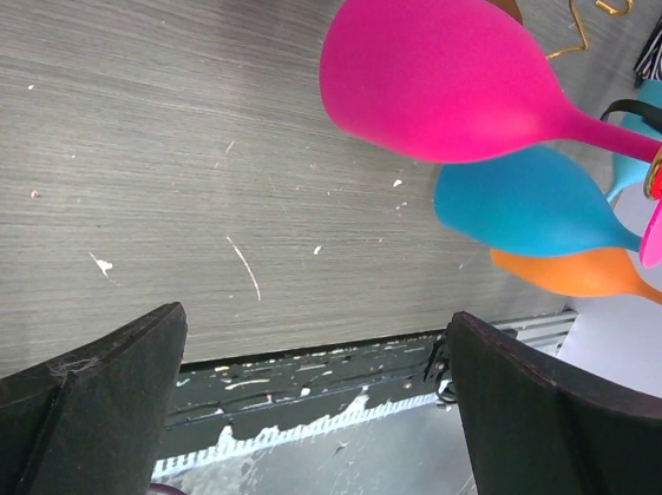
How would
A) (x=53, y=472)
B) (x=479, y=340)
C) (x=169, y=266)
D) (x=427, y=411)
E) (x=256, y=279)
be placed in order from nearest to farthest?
(x=53, y=472)
(x=479, y=340)
(x=169, y=266)
(x=256, y=279)
(x=427, y=411)

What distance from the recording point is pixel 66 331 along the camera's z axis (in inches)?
13.38

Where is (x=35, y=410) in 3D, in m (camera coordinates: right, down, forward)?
(-0.046, 0.025, 0.069)

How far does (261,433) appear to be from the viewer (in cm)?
51.0

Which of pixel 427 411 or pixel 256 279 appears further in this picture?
pixel 427 411

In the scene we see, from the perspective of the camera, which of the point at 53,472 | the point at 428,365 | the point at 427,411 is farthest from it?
the point at 427,411

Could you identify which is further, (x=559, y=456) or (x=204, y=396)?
(x=204, y=396)

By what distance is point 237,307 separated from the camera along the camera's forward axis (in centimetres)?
42.2

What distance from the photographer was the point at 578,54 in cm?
54.4

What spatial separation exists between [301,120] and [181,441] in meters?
0.33

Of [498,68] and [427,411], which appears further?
[427,411]

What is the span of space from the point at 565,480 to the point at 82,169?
31.5 centimetres

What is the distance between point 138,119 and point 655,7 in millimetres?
641

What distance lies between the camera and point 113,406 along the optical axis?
0.10 metres

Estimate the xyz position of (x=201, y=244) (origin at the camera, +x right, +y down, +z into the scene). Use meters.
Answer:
(-0.105, -0.002, 0.373)

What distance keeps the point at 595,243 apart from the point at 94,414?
0.951 feet

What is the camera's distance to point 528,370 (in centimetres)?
9.2

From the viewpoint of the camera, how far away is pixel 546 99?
18.9 cm

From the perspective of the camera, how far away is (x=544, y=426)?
0.276ft

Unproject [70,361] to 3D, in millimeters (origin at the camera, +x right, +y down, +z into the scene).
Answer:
(-53, 23, 92)

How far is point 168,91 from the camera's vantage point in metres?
0.31

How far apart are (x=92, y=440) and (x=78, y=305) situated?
0.29 meters

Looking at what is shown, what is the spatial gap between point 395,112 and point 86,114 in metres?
0.20
